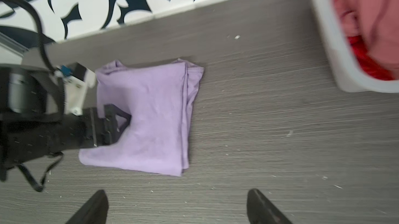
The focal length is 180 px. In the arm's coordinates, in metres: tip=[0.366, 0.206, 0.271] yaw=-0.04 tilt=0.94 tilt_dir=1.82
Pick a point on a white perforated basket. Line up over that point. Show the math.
White perforated basket: at (329, 41)
Going straight down, the gripper lands at: (230, 184)
Gap right in the picture ≈ 0.157 m
Gap up in the picture ≈ 0.160 m
Picture right, in the arm's axes = (cos(yaw), sin(yaw)) = (cos(-0.04), sin(-0.04)) = (0.999, -0.040)
Picture up, in the arm's axes = (-sin(yaw), cos(yaw)) = (0.040, 0.999)
Move = gap right · picture right + gap up · picture up = 0.157 · (0.999, -0.040) + 0.160 · (0.040, 0.999) = (0.163, 0.154) m
Target = tip + move = (0.366, 0.206) + (0.163, 0.154) = (0.529, 0.360) m
Distance to move = √(0.163² + 0.154²) = 0.224 m
Lined up to begin with (within 0.02 m)? 0.224 ≥ 0.02, so no
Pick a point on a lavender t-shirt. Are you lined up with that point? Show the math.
Lavender t-shirt: at (153, 120)
Going straight down, the gripper lands at: (230, 184)
Gap right in the picture ≈ -0.149 m
Gap up in the picture ≈ 0.119 m
Picture right, in the arm's axes = (cos(yaw), sin(yaw)) = (cos(-0.04), sin(-0.04)) = (0.999, -0.040)
Picture up, in the arm's axes = (-sin(yaw), cos(yaw)) = (0.040, 0.999)
Move = gap right · picture right + gap up · picture up = -0.149 · (0.999, -0.040) + 0.119 · (0.040, 0.999) = (-0.144, 0.125) m
Target = tip + move = (0.366, 0.206) + (-0.144, 0.125) = (0.222, 0.331) m
Distance to move = √((-0.144)² + 0.125²) = 0.191 m
Lined up (within 0.02 m)? 0.191 ≥ 0.02, so no
